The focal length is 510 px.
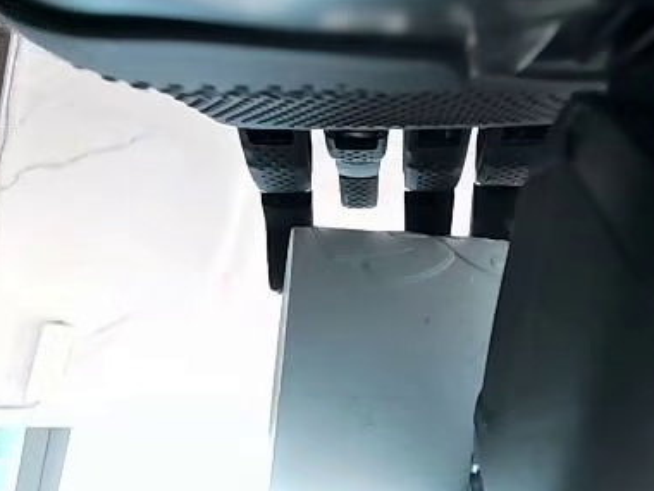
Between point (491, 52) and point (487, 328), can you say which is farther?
point (487, 328)

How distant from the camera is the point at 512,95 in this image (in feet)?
0.21

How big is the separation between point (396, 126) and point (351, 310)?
1.65 inches

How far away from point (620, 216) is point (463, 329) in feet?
0.20

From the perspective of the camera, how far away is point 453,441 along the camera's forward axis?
9.9 cm

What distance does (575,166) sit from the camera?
4.7cm

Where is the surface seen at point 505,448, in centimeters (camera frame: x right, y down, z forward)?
(2.3, 2.6, 6.2)

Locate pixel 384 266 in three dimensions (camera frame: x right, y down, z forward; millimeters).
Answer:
(13, 5, 112)

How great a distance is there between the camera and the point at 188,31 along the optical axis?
56mm

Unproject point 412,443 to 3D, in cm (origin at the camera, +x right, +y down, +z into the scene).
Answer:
(1.7, 4.0, 10.1)

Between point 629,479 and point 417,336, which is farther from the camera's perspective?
point 417,336

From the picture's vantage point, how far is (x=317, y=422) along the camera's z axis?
10.5 centimetres

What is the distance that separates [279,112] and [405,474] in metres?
0.07

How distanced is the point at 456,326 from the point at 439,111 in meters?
0.05

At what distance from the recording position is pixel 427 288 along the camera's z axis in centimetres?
10.7

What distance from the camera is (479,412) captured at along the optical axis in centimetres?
7.7

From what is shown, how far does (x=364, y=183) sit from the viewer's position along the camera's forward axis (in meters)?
0.15

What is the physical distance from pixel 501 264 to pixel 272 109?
5.7cm

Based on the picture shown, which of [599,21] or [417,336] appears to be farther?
[417,336]

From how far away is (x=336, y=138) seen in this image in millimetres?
124
